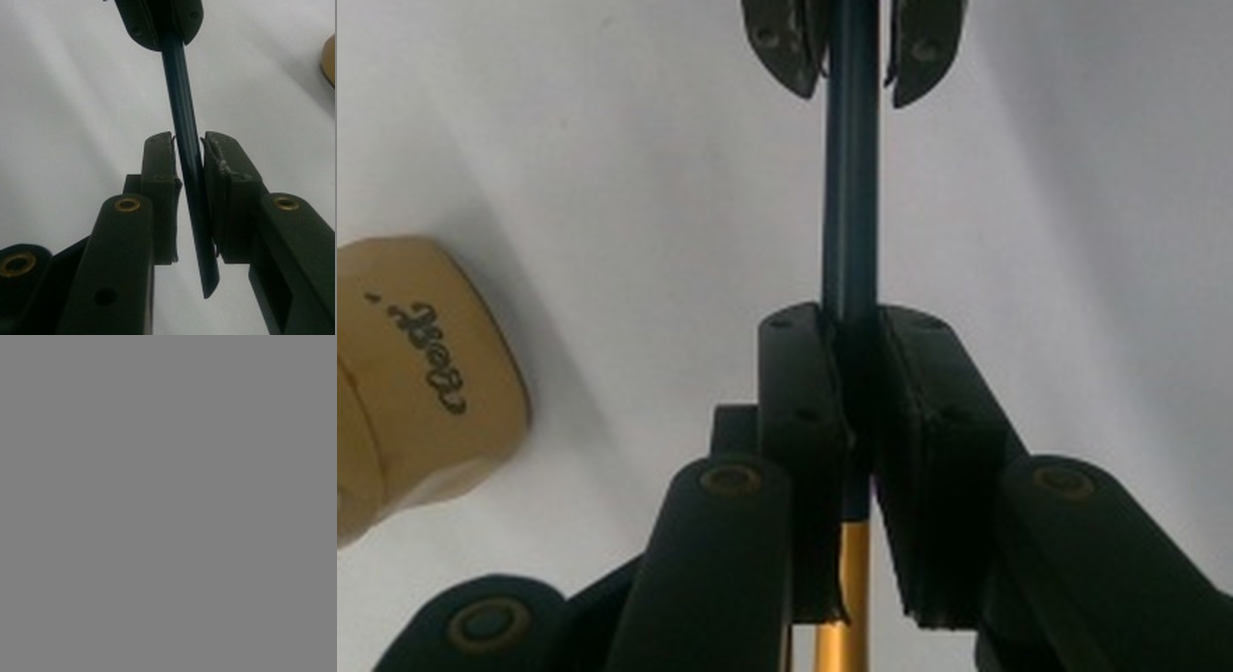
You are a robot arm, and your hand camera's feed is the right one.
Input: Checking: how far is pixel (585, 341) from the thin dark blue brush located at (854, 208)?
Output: Best guess: 5.8 inches.
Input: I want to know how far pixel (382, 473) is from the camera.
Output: I'd say 7.2 inches.
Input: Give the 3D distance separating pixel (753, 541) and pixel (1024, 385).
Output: About 5.4 inches.
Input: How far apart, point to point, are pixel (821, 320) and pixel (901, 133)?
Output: The distance is about 3.6 inches.
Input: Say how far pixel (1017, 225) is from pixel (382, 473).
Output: 6.6 inches or so.
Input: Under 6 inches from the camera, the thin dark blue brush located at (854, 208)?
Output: Yes
